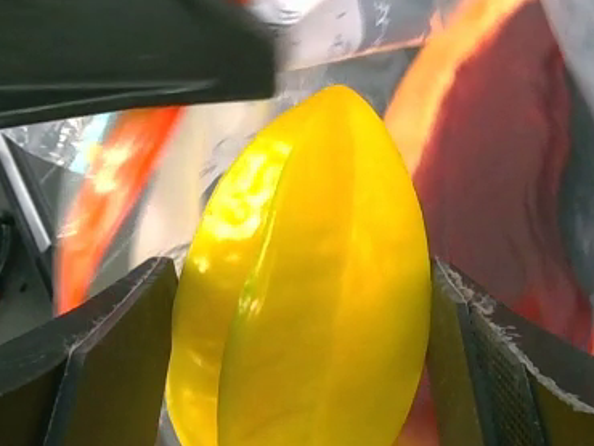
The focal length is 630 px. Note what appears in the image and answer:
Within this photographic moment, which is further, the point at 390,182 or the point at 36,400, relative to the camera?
the point at 390,182

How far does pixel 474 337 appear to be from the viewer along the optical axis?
105mm

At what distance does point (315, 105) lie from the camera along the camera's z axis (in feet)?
0.434

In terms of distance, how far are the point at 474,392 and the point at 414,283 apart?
0.130 feet

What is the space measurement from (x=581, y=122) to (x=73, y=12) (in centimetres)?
22.4

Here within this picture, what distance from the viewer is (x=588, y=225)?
0.835ft

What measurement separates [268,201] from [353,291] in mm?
27

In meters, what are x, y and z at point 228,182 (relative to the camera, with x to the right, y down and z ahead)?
(-0.014, -0.009, 0.132)

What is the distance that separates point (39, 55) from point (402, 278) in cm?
8.5

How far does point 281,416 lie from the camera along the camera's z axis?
5.34 inches

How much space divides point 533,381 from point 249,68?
0.228 ft

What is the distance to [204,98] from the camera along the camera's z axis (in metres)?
0.114

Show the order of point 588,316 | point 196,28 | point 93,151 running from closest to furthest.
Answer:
point 196,28
point 588,316
point 93,151

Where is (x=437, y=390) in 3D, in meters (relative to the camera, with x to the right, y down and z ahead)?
(0.030, 0.035, 0.133)

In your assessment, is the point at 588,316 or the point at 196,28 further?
the point at 588,316

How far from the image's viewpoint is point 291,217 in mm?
125

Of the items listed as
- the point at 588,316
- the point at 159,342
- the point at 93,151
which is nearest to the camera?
the point at 159,342

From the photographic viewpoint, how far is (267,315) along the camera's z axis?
0.127 meters

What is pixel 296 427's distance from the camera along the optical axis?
0.451 feet

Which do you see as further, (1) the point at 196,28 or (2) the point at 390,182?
(2) the point at 390,182

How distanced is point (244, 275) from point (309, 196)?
2.0cm

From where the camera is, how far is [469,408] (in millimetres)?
107

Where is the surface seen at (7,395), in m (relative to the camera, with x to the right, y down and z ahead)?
(-0.031, 0.019, 0.069)
